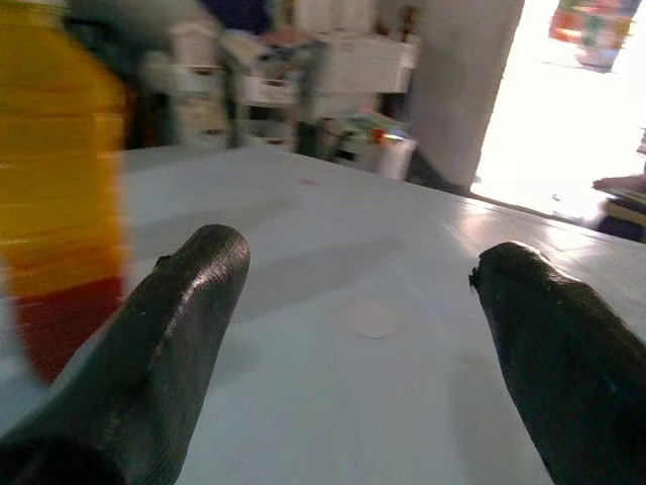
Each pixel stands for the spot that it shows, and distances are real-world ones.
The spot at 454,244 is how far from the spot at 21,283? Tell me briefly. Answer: 40.5 cm
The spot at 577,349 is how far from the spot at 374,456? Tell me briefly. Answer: 16.9 cm
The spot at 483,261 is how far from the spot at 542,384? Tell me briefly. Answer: 3.6 cm
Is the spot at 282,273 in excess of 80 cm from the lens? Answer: no
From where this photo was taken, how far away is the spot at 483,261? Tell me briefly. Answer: About 10.3 cm from the camera.
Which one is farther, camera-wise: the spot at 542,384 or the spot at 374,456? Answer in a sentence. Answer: The spot at 374,456 is further.
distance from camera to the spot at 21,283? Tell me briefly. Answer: Close to 20.6 cm.
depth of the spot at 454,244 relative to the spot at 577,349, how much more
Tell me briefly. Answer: Just about 40.6 cm.
